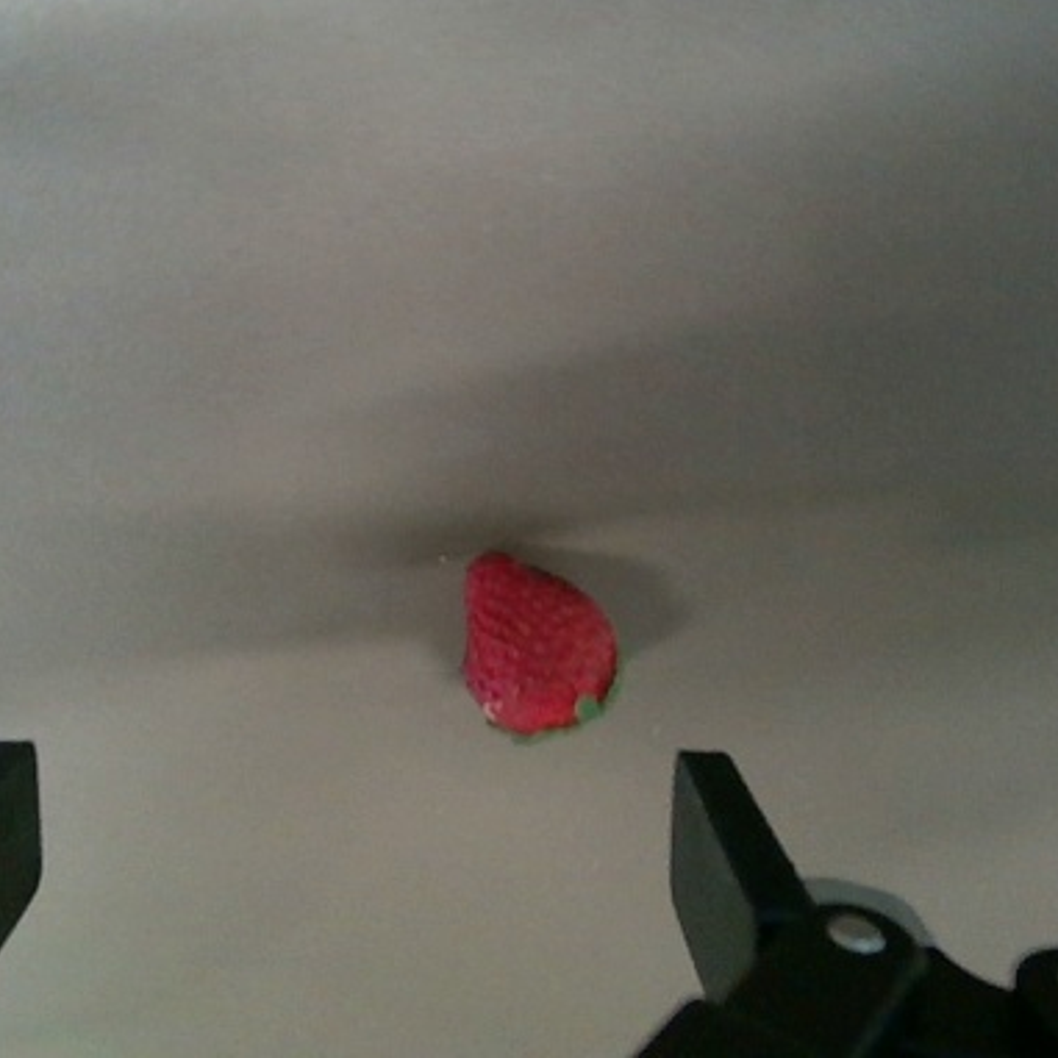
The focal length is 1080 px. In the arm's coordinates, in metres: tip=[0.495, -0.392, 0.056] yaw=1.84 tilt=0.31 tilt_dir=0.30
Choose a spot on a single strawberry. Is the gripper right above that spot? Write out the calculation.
Single strawberry: pixel (531, 640)
Going straight down, the gripper lands at: (370, 588)
Gap right in the image ~ 0.032 m
Gap up in the image ~ -0.001 m
Image right, in the arm's axes = (cos(yaw), sin(yaw)) = (cos(1.84), sin(1.84)) = (-0.266, 0.964)
Image up, in the arm's axes = (-sin(yaw), cos(yaw)) = (-0.964, -0.266)
Move = gap right * image right + gap up * image up = 0.032 * (-0.266, 0.964) + (-0.001) * (-0.964, -0.266) = (-0.008, 0.031) m
Goal = tip + move = (0.495, -0.392) + (-0.008, 0.031) = (0.487, -0.361) m
Distance to move = sqrt((-0.008)**2 + 0.031**2) = 0.032 m
Lined up (within 0.02 m)? 0.032 >= 0.02, so no
